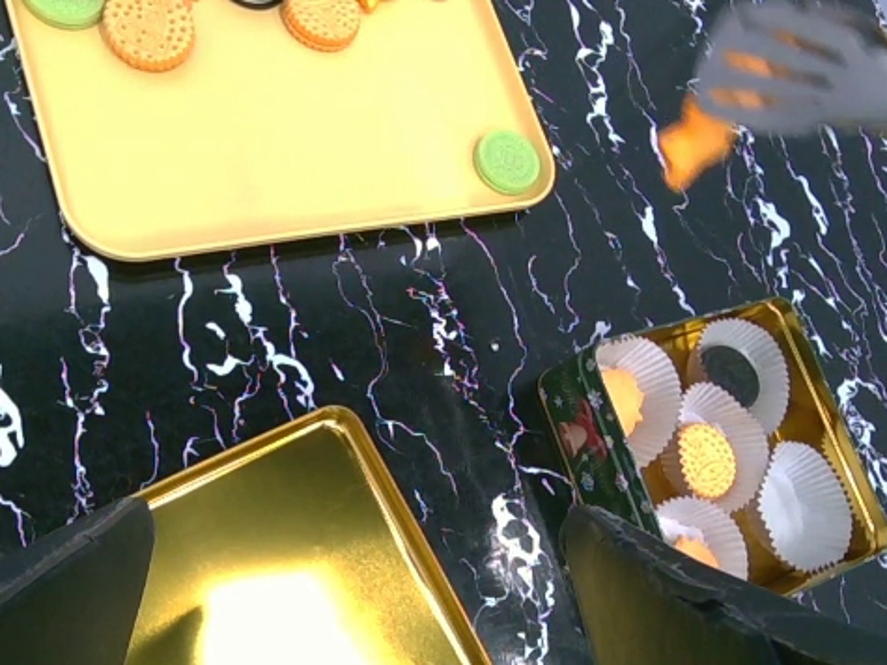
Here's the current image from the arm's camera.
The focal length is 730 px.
Operator: Drawing a vertical line through the green cookie @ <73, 10>, how many of the black cookie @ <729, 370> and the green cookie @ <73, 10> lie strictly to its left in the picture: none or one?
[A] one
[B] none
Robot: [B] none
Operator: After the wrist spins the camera half a turn around its viewing axis, where would the orange cookie @ <148, 28> be relative to the black cookie @ <729, 370>: left or right?
[A] left
[B] right
Robot: [B] right
